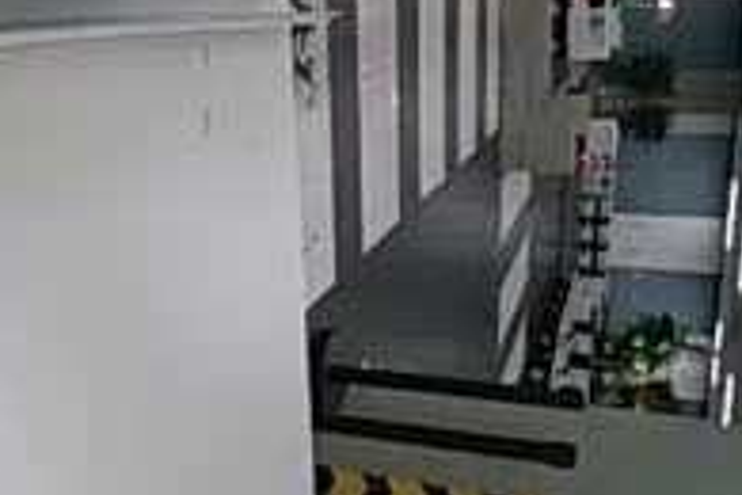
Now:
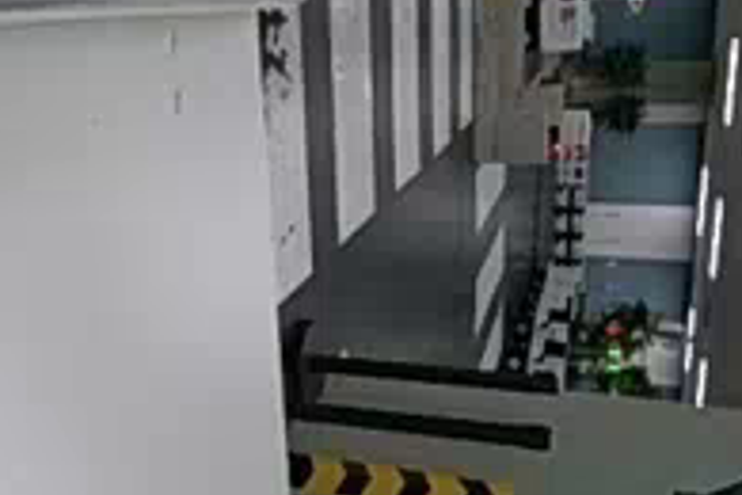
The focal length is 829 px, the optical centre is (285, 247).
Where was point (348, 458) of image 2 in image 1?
[370, 471]
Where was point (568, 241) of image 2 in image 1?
[593, 252]
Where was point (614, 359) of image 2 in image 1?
[639, 372]
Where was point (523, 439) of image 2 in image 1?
[548, 457]
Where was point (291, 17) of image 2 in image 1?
[320, 27]
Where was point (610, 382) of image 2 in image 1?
[635, 396]
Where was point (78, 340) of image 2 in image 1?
[103, 370]
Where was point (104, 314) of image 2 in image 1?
[131, 341]
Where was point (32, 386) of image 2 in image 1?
[56, 419]
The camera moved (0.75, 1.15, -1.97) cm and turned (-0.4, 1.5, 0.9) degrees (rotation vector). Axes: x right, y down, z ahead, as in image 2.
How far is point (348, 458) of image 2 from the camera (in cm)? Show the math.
In image 1: (370, 471)
Lens distortion: small
Corrected for the turn = (370, 471) rotated by (0.4, -1.5, -0.9) degrees = (351, 463)
Parallax in y = 463 - 458 = 5 px, too small to triangulate
Depth by eye: about 268.9 cm
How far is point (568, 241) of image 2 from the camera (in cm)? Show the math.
In image 1: (593, 252)
Lens distortion: small
Corrected for the turn = (593, 252) rotated by (0.4, -1.5, -0.9) degrees = (569, 242)
Parallax in x = 569 - 568 = 1 px, too small to triangulate
Depth by eye: about 1370.9 cm
